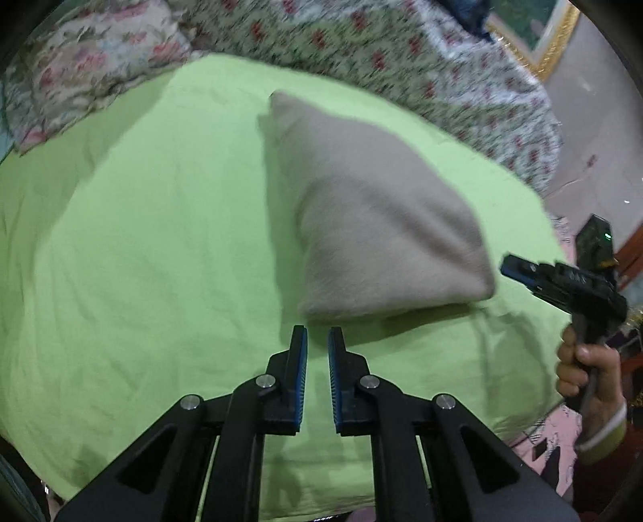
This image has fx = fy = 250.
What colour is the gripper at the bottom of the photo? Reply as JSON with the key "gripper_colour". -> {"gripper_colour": "black"}
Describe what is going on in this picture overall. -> A black two-jawed gripper reaches over a bed covered with a plain sheet, where a folded piece of cloth is lying. Floral fabrics are at the far side of the bed. On the right, a person's hand holds another black handheld device.
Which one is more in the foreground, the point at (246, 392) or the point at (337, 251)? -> point at (246, 392)
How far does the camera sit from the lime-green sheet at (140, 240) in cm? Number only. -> 15.9
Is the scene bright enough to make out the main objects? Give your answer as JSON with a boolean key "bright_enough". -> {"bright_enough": true}
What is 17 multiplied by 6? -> 17 multiplied by 6 is 102.
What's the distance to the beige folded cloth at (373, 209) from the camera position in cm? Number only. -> 17.5
